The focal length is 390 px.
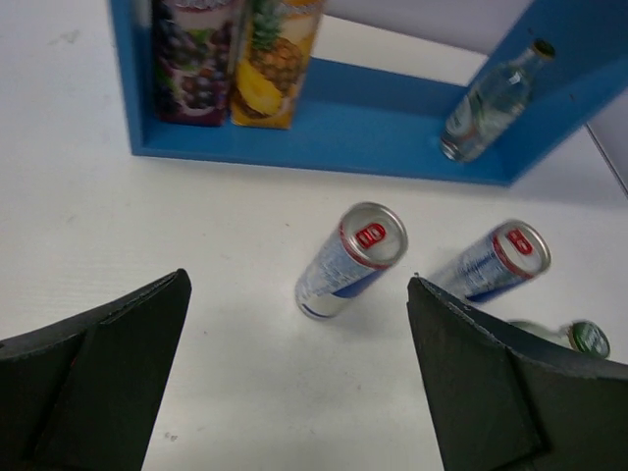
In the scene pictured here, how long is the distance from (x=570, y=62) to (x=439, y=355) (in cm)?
50.8

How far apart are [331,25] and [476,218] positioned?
390 millimetres

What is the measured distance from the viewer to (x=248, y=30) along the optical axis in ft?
1.153

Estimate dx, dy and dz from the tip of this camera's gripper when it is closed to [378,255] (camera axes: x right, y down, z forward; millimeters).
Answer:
(52, -5, 122)

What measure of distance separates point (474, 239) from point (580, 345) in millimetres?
261

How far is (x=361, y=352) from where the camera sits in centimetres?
37.3

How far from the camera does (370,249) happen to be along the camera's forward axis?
10.69 inches

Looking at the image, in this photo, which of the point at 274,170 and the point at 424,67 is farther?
the point at 424,67

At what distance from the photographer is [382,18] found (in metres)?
0.658

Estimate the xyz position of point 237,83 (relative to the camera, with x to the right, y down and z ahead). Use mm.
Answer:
(-79, -163, 405)

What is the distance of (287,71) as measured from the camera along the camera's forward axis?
38.5 cm

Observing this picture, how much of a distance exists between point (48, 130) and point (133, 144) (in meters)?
0.088

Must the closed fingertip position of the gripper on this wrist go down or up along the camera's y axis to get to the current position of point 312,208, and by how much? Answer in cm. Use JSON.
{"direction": "up", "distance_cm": 5.1}

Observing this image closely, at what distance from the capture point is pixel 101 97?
16.76 inches

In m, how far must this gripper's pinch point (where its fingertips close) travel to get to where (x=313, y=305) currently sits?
0.207

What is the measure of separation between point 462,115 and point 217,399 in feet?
1.416

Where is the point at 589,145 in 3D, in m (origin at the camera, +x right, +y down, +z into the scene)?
(0.500, -0.167, 0.686)

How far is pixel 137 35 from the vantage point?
1.027 feet

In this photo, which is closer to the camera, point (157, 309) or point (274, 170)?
point (157, 309)

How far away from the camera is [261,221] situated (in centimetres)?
41.1

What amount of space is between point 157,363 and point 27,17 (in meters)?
0.529

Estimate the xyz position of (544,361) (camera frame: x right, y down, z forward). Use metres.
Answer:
(0.043, 0.023, 0.070)

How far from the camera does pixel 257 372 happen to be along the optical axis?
13.22 inches

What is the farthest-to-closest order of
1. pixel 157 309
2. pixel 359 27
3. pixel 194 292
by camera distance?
pixel 359 27, pixel 194 292, pixel 157 309

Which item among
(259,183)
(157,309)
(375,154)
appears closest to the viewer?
(157,309)

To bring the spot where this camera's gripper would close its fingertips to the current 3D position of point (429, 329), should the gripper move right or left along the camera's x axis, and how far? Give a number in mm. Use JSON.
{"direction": "right", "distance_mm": 43}

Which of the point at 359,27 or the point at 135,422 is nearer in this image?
the point at 135,422
